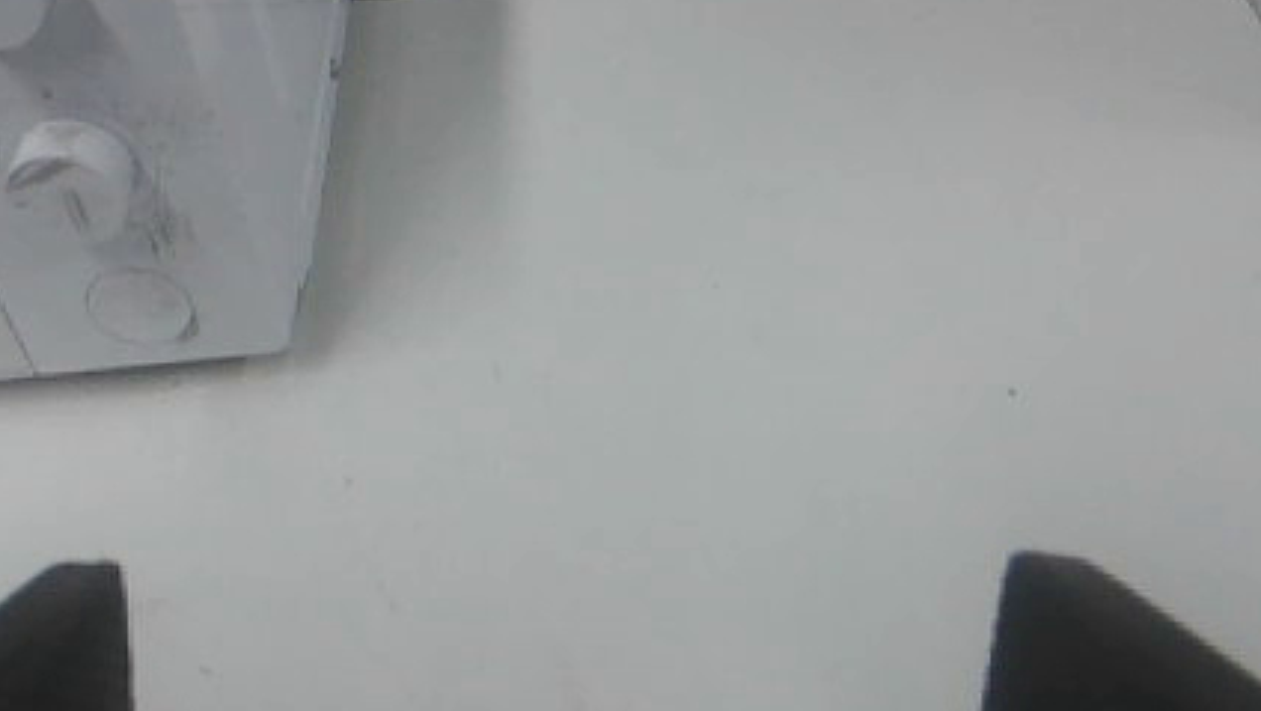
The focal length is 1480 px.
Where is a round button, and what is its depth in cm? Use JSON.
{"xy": [135, 304], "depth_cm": 50.9}
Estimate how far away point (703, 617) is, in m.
0.45
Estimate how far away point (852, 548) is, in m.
0.47
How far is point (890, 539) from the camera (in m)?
0.47
